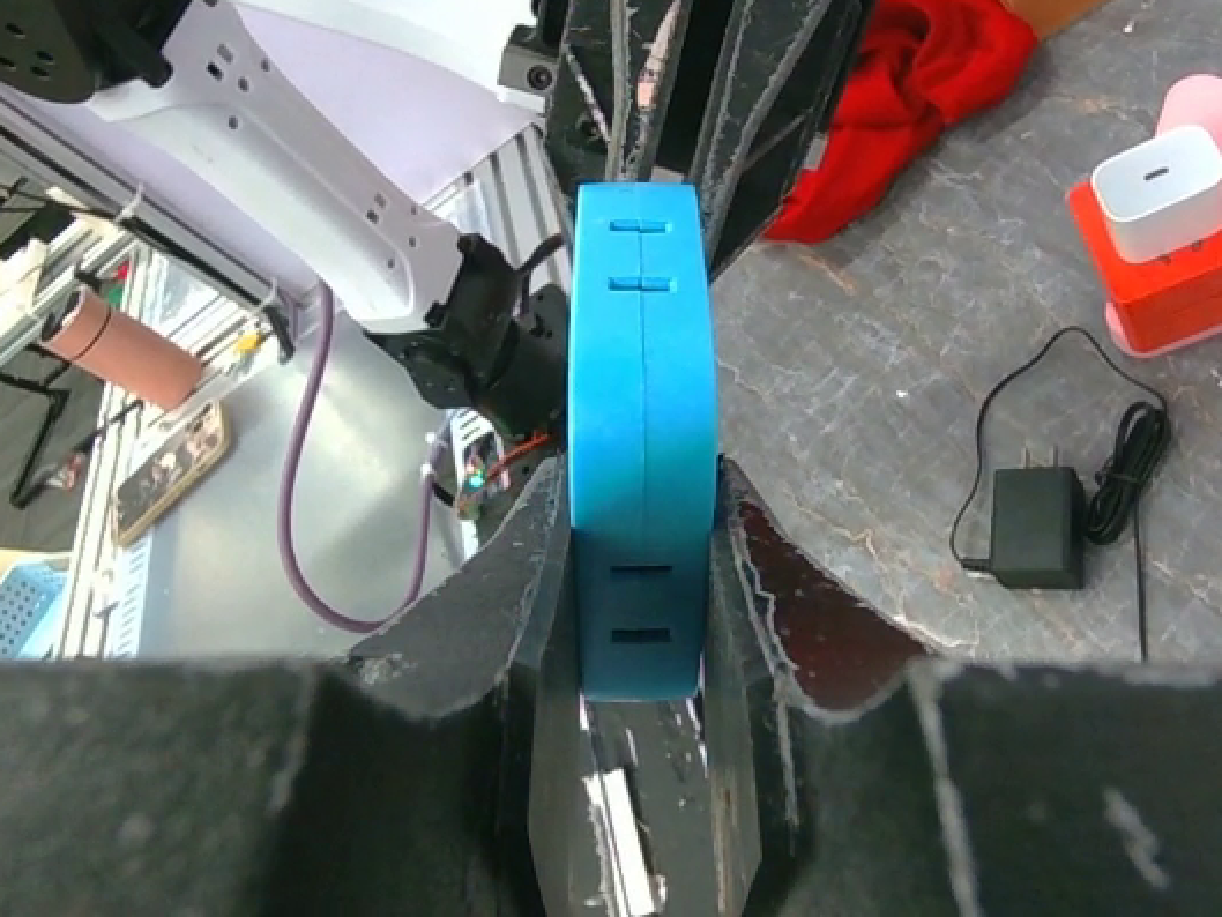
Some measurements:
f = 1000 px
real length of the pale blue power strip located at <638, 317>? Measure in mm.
69 mm
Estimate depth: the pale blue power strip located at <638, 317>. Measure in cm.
11.8 cm
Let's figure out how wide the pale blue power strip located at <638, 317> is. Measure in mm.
16 mm
